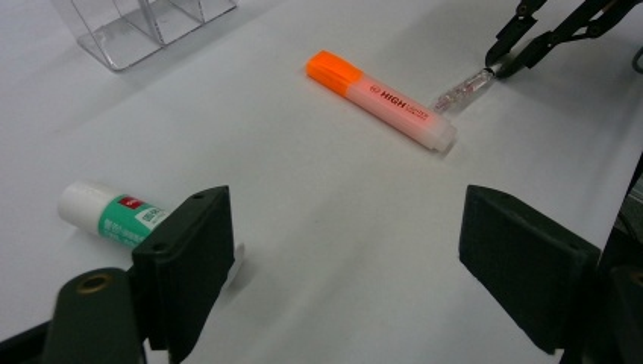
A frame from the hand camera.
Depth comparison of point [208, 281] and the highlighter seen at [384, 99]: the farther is the highlighter seen at [384, 99].
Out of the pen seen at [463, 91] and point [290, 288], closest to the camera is point [290, 288].
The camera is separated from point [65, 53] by 25.5 cm.
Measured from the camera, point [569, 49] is 30.7 cm away.
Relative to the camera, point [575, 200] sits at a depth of 21.9 cm.
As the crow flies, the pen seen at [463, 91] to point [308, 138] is 13.3 cm.
